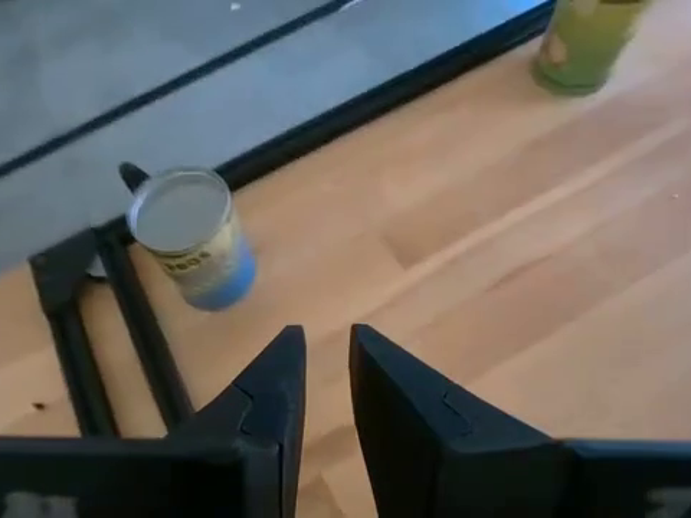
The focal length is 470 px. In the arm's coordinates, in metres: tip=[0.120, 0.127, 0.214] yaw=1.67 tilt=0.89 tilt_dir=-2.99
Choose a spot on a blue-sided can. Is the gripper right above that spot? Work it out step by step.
Blue-sided can: at (187, 236)
Spot straight below the gripper: (318, 469)
Error right in the image ~ -0.077 m
Error up in the image ~ 0.124 m
Image right, in the arm's axes = (cos(yaw), sin(yaw)) = (cos(1.67), sin(1.67)) = (-0.099, 0.995)
Image up, in the arm's axes = (-sin(yaw), cos(yaw)) = (-0.995, -0.099)
Move = error right * image right + error up * image up = -0.077 * (-0.099, 0.995) + 0.124 * (-0.995, -0.099) = (-0.116, -0.089) m
Target = tip + move = (0.120, 0.127) + (-0.116, -0.089) = (0.004, 0.038) m
Distance to move = sqrt((-0.116)**2 + (-0.089)**2) = 0.146 m
Lined up (within 0.02 m)? 0.146 >= 0.02, so no
